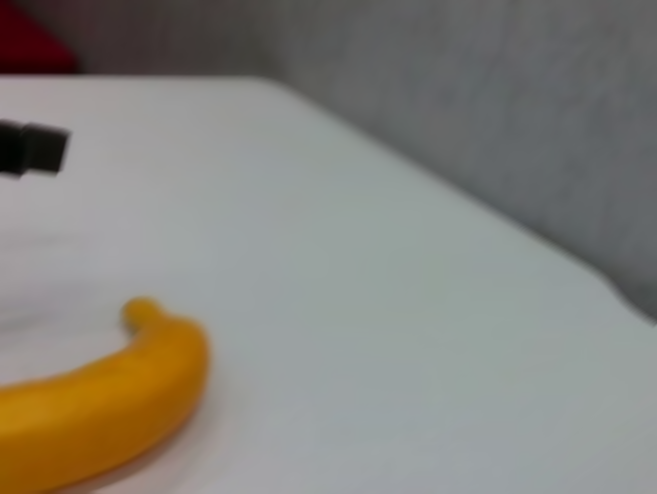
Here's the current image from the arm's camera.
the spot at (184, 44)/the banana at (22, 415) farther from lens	The spot at (184, 44)
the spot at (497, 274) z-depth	0.588 m
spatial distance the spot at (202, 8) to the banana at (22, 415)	0.718 m
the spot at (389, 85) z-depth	0.769 m
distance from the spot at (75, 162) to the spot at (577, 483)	0.368 m
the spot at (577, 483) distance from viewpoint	0.400 m
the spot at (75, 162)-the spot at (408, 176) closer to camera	The spot at (75, 162)
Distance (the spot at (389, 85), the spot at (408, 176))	0.098 m
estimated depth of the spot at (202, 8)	0.953 m
